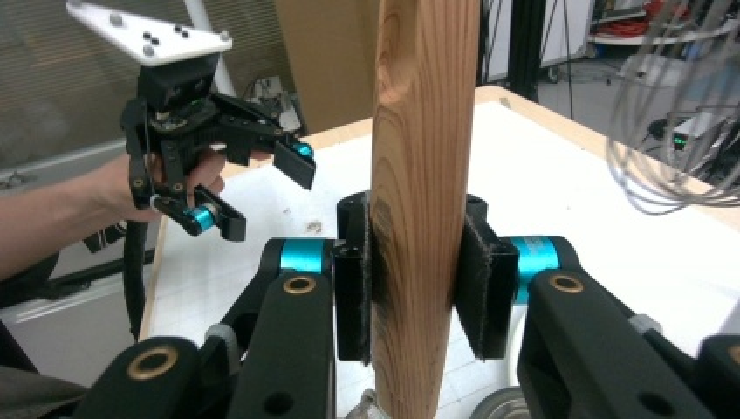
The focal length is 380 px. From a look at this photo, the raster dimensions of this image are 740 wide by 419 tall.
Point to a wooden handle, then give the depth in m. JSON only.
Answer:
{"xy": [423, 175], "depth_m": 0.080}

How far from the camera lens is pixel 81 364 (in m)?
1.118

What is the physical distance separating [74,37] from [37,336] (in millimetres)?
1694

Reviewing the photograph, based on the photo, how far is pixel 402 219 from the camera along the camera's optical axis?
0.084 metres

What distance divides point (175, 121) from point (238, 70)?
2.310 m

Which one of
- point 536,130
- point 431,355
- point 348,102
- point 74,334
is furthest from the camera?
point 348,102

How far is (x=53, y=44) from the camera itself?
2063mm

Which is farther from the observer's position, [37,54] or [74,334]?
[37,54]

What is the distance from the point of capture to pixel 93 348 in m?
1.153

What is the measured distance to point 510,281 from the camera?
0.250 ft

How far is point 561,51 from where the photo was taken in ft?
7.276

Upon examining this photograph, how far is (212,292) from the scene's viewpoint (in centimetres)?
36.0

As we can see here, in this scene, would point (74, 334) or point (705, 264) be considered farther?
point (74, 334)

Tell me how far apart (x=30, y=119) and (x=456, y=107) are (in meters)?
2.965

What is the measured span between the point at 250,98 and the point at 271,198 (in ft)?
6.872

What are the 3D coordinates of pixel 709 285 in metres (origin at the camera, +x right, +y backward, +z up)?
(0.244, -0.271, -0.055)

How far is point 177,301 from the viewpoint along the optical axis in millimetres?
359

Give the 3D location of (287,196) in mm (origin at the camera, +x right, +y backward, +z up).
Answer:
(-104, -475, 15)
